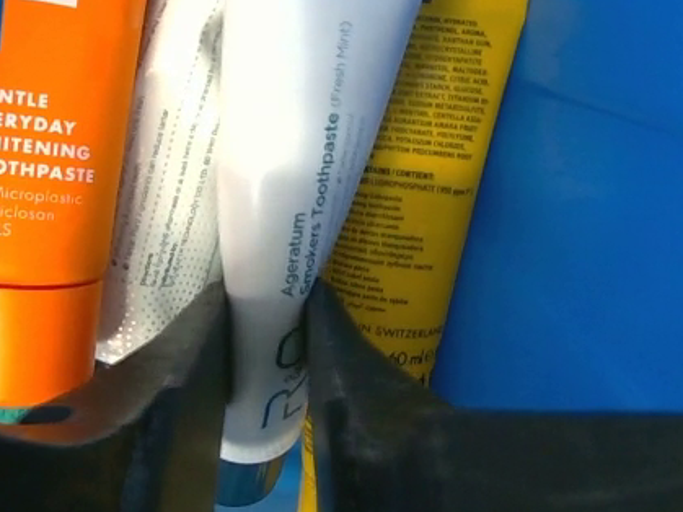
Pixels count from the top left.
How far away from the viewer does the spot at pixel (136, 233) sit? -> about 12.8 centimetres
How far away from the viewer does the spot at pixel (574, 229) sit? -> about 11.8 centimetres
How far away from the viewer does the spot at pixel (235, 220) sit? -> about 11.8 centimetres
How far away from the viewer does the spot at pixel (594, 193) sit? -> about 11.2 centimetres
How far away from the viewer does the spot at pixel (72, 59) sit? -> about 10.3 centimetres
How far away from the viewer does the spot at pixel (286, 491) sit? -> about 18.6 centimetres
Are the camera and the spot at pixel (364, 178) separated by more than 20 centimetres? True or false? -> false
